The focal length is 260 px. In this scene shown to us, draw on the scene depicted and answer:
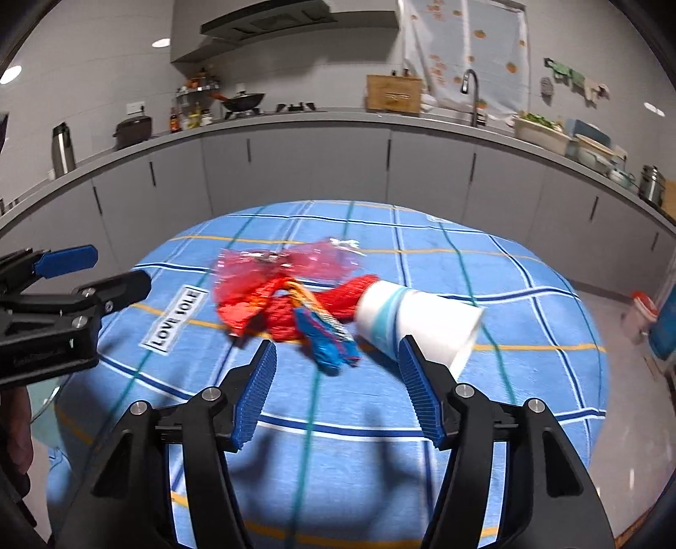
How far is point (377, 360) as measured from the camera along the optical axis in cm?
20.5

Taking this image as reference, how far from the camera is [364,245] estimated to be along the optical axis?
0.354m

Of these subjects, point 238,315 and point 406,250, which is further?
point 406,250

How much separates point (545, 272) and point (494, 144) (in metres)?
1.070

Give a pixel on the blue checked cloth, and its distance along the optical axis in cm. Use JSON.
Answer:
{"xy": [528, 321], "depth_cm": 22.0}

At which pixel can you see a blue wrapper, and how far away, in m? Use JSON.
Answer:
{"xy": [328, 342], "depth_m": 0.187}

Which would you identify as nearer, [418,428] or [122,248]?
[418,428]

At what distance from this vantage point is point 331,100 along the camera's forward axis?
156.7 cm

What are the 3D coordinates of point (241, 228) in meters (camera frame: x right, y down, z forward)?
(-0.146, -0.076, 0.387)

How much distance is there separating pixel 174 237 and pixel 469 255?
1.471 feet

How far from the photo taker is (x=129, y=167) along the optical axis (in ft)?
3.236

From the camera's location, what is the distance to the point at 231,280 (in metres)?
0.207

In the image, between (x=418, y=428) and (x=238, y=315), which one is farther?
(x=238, y=315)

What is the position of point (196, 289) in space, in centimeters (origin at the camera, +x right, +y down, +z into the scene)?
(-15.7, 1.4, 26.8)

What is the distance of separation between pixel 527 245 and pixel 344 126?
1198mm

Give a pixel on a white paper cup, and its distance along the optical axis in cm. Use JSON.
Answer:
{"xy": [416, 323], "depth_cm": 17.0}

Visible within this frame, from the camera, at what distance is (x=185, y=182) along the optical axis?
1.437m

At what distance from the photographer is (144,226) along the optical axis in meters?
1.211

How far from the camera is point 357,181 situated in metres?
1.331

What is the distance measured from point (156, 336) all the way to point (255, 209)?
0.306 meters
